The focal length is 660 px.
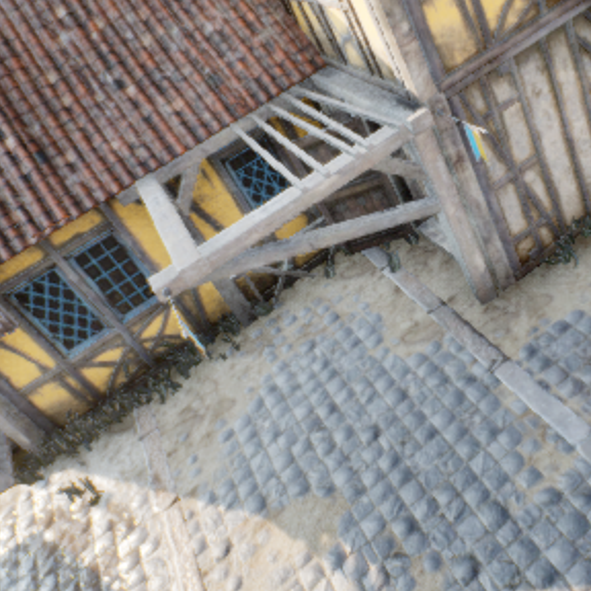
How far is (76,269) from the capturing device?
9.58 m

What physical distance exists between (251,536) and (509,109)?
560cm

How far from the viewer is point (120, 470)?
960 cm

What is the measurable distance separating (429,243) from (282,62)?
3.45 m

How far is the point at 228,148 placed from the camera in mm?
9434

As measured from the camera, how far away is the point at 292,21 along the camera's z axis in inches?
354

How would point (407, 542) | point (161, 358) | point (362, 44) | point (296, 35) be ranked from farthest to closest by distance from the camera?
point (161, 358) > point (296, 35) > point (362, 44) > point (407, 542)

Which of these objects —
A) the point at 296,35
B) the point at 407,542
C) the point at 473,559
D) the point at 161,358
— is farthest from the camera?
the point at 161,358

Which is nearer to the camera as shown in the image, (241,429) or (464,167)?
(464,167)

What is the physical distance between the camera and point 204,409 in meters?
9.67

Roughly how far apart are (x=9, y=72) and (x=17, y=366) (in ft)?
13.1

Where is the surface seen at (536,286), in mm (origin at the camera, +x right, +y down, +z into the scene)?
(3140, -131, 8182)

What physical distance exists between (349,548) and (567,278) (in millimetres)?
4106

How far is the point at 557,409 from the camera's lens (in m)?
6.84

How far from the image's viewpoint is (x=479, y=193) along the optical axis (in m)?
7.54

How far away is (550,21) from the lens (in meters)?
6.73

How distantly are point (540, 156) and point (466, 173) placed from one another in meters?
1.08

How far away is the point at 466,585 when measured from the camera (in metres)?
6.14

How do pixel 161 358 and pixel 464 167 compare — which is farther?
pixel 161 358

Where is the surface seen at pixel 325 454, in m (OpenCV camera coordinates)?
(0.41, 1.81, 8.03)

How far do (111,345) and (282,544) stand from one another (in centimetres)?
424

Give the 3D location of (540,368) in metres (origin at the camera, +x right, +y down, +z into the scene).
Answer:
(2.81, 0.81, 7.30)

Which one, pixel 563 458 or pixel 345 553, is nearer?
pixel 563 458
